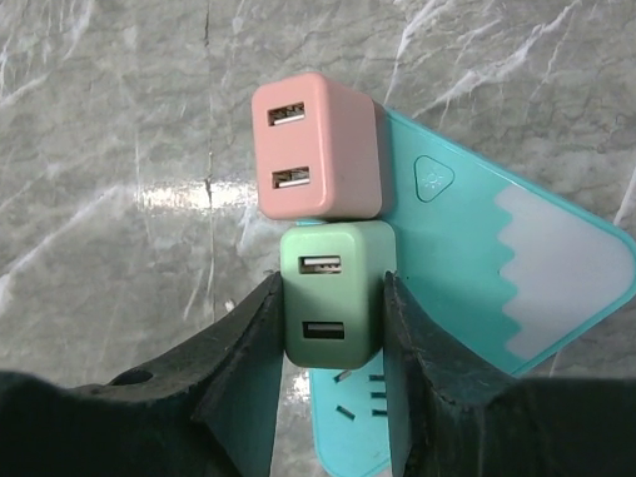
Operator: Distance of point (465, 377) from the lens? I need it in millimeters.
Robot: It's 76 mm away.
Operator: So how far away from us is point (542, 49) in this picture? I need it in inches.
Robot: The camera is 7.6 in from point (542, 49).
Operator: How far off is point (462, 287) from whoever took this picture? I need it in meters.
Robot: Maybe 0.170 m.
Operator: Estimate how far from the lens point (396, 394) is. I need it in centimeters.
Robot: Roughly 11.1 cm from the viewpoint.
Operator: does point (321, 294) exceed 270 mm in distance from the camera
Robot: No.
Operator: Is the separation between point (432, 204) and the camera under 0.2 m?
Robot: Yes.
